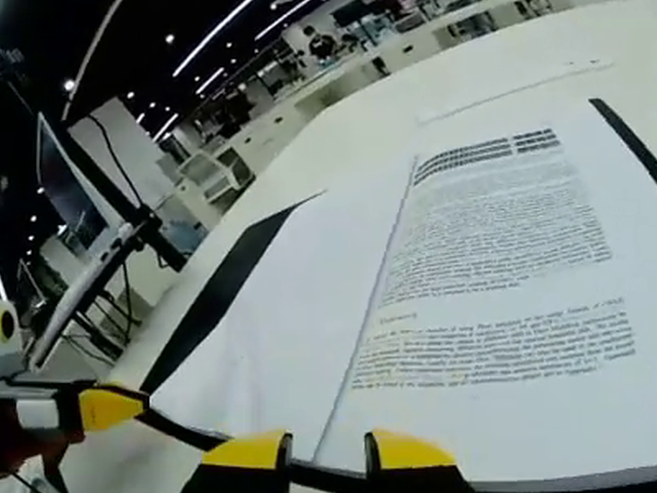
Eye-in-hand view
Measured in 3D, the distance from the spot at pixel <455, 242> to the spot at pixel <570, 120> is 165 millimetres.
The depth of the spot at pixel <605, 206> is 144 millimetres.
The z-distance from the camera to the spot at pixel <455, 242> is 200 millimetres.
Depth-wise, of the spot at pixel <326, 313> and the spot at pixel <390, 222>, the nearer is the spot at pixel <326, 313>.
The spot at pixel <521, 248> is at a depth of 163 millimetres.
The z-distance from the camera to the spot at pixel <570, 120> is 224 millimetres.
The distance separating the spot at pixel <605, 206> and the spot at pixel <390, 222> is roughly 160 millimetres.
